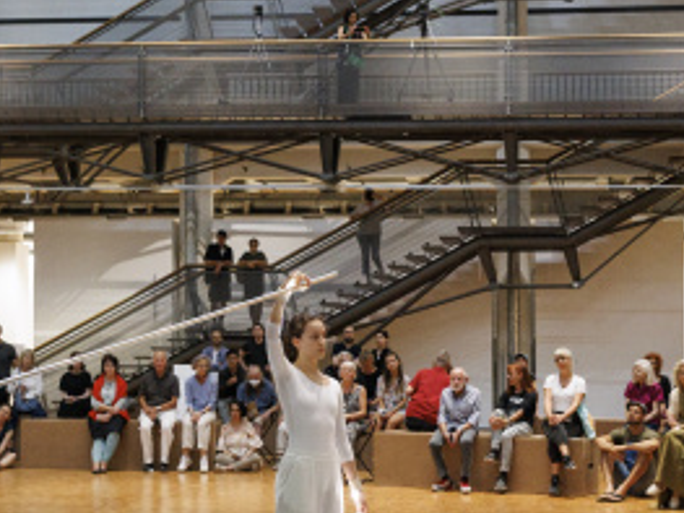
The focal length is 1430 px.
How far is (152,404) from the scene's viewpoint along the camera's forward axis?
1708cm

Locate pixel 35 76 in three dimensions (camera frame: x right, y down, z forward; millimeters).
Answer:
(-4533, -2645, 21322)

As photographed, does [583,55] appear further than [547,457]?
Yes

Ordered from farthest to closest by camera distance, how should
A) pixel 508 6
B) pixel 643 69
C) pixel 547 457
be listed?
pixel 508 6 → pixel 643 69 → pixel 547 457

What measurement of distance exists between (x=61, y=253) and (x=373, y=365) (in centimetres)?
1038

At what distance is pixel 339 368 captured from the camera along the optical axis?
1685 centimetres

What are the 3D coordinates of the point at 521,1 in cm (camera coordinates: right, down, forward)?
(315, -447, 2534)

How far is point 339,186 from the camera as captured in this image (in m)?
22.7

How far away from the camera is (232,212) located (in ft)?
87.5

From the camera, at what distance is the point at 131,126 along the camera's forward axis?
21218 millimetres

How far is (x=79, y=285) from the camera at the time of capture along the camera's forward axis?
26.1 m

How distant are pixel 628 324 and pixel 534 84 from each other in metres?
4.86

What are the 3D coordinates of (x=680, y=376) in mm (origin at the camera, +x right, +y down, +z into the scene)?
(3358, 1188, 14159)

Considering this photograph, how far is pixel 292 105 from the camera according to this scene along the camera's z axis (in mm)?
20744

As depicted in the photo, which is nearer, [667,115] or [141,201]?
[667,115]

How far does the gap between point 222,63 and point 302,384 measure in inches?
571

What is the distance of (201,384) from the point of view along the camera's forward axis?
56.1 ft

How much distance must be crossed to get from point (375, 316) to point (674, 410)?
9.54 metres

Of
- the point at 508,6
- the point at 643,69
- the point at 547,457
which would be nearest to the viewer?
the point at 547,457

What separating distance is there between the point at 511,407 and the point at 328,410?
330 inches

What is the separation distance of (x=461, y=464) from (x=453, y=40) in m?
7.40

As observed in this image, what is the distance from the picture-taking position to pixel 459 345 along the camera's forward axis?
23.6 m

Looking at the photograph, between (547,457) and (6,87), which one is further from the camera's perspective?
(6,87)
